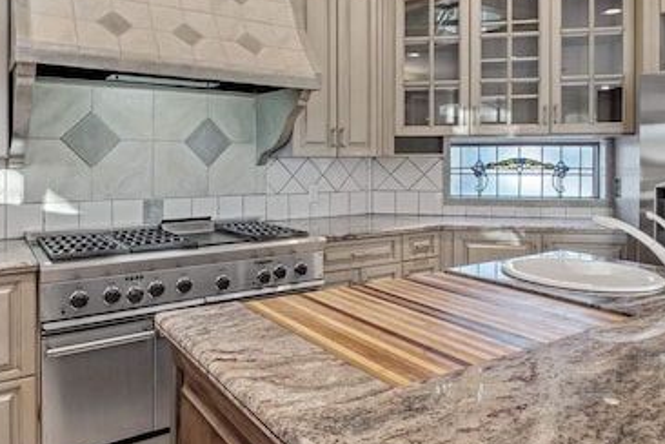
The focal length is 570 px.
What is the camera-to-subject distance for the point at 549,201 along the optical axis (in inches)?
147

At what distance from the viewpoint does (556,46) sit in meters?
3.30

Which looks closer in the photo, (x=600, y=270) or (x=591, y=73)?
(x=600, y=270)

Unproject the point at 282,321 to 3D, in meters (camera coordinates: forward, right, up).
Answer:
(1.27, -0.11, -0.22)

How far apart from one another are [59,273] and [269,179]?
1.52 m

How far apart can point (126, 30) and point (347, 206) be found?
73.9 inches

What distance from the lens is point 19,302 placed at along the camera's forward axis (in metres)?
2.04

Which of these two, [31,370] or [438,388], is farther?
[31,370]

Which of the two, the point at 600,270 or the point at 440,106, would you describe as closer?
the point at 600,270

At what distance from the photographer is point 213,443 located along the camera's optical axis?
45.1 inches

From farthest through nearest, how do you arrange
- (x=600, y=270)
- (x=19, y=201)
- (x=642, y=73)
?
1. (x=642, y=73)
2. (x=19, y=201)
3. (x=600, y=270)

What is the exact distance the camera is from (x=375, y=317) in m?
1.29

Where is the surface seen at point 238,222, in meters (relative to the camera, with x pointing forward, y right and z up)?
(3.13, -0.52, 0.00)

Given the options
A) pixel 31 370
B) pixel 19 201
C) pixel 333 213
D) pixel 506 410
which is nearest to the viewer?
pixel 506 410

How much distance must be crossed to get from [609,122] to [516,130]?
1.70ft

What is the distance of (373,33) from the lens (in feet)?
11.1

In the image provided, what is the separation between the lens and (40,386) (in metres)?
2.08

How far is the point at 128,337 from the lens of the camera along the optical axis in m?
2.20

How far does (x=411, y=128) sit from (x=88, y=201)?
1.90m

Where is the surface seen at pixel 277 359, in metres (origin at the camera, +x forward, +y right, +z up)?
(1.04, -0.10, -0.25)

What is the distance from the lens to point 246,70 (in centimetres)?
254

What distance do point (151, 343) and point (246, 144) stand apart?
1352 millimetres

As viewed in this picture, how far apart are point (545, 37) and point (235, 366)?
3030 mm
